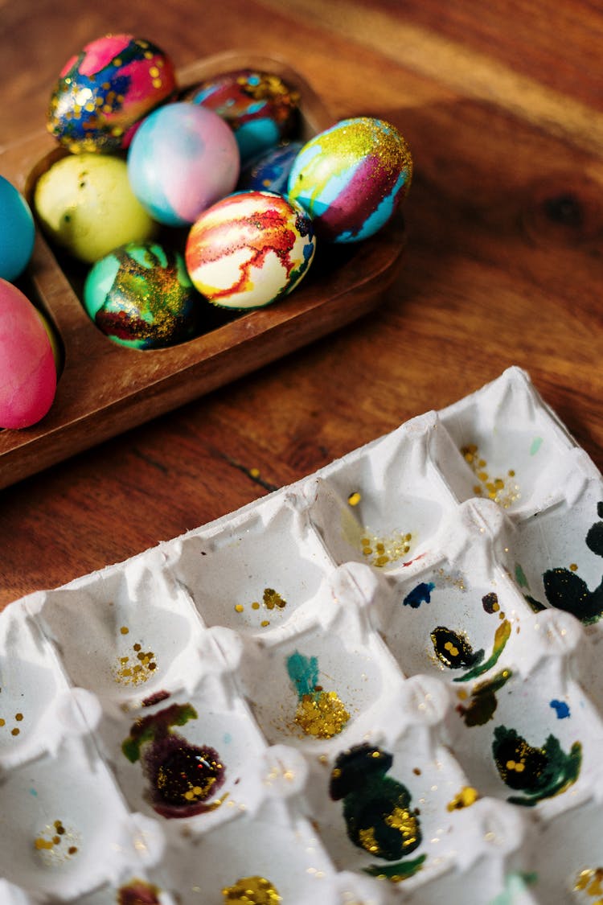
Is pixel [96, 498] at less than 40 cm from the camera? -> Nope.
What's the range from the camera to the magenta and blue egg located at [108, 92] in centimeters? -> Approximately 59.5 cm.
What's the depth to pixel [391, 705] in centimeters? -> Approximately 49.9 cm.
